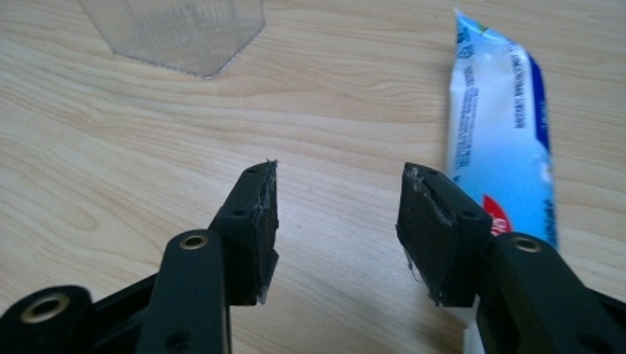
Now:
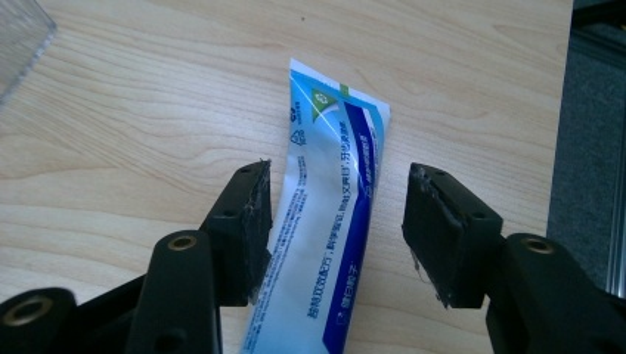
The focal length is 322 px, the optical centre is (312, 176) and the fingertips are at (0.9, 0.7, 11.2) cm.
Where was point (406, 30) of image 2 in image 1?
[517, 20]
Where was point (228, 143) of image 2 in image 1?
[396, 78]
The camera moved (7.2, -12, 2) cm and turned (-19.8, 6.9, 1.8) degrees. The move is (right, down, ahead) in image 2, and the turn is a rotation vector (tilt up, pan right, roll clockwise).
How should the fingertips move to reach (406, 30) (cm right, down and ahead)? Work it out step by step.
In image 1: (517, 20)
Lens distortion: small
Without the rotation = (517, 20) rotated by (19.8, -6.9, -1.8) degrees = (505, -140)
Parallax in y = -140 - 30 = -170 px
Pixels from centre = -140 - 176 = -316 px
Depth = (focal length * move down - pixels from centre * move ahead) / parallax = (322 * (-12) - (-316) * 2) / (-170) = (-3864 - (-632)) / (-170) = -3232 / (-170) = 19.0 cm
Right of the camera = (x - centre x) * depth / focal length = (406 - 312) * 19.0 / 322 = 5.5 cm
Down from the camera = (y - centre y) * depth / focal length = (30 - 176) * 19.0 / 322 = -8.6 cm
Offset = (right, down, depth) - fingertips = (5.5, -8.6, 19.0) - (0.9, 0.7, 11.2) = (4.6, -9.3, 7.8) cm
Would closing now pinch that exact spot? no
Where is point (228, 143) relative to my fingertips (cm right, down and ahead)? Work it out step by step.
In image 1: (396, 78)
Lens distortion: small
Without the rotation = (396, 78) rotated by (19.8, -6.9, -1.8) degrees = (362, -62)
Parallax in y = -62 - 143 = -205 px
Pixels from centre = -62 - 176 = -238 px
Depth = (focal length * move down - pixels from centre * move ahead) / parallax = (322 * (-12) - (-238) * 2) / (-205) = (-3864 - (-476)) / (-205) = -3388 / (-205) = 16.5 cm
Right of the camera = (x - centre x) * depth / focal length = (228 - 312) * 16.5 / 322 = -4.3 cm
Down from the camera = (y - centre y) * depth / focal length = (143 - 176) * 16.5 / 322 = -1.7 cm
Offset = (right, down, depth) - fingertips = (-4.3, -1.7, 16.5) - (0.9, 0.7, 11.2) = (-5.2, -2.4, 5.3) cm
Would closing now pinch that exact spot? no
